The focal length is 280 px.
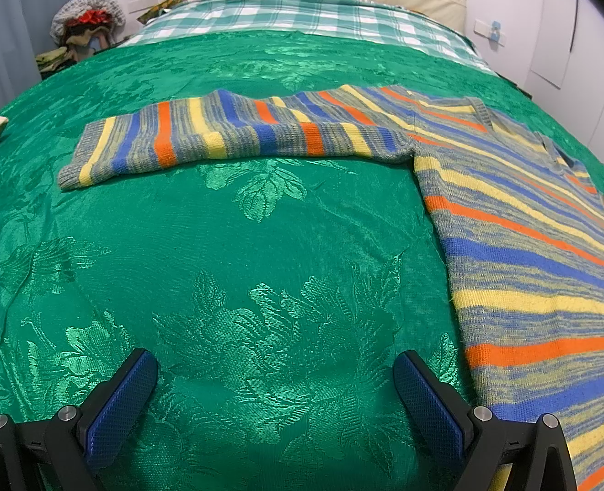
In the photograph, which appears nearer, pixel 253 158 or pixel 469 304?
pixel 469 304

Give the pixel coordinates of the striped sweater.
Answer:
[544, 261]

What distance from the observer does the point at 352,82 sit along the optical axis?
29.0 centimetres

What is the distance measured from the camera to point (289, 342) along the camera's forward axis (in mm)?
93

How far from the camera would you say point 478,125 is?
25.1 centimetres

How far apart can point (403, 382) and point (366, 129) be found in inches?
5.92

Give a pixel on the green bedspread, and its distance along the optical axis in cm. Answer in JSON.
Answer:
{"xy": [233, 266], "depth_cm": 11.1}

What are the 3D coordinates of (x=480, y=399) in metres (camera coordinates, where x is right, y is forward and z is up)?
(0.070, 0.079, -0.055)

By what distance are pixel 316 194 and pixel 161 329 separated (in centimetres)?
9.8

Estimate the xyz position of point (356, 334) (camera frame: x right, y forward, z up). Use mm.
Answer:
(20, 96, -32)

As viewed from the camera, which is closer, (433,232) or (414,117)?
(433,232)

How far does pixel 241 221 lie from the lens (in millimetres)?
127

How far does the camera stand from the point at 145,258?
109mm

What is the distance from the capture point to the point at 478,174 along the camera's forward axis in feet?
0.551

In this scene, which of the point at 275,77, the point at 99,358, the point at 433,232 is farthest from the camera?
the point at 275,77

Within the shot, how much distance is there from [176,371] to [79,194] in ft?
0.444

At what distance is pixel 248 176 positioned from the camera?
0.148 metres

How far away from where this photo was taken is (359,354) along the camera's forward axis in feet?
0.302
